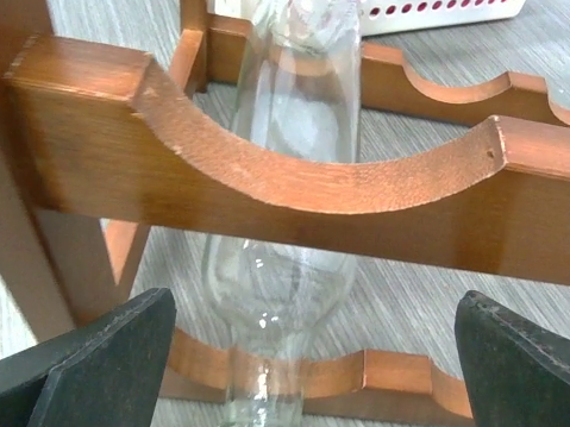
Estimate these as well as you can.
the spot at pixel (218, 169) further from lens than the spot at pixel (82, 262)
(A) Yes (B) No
B
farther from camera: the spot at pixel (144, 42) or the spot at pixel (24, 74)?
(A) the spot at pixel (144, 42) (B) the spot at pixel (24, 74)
A
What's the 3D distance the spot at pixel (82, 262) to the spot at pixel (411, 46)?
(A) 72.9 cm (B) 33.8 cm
B
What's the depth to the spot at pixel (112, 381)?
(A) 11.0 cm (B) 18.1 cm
A
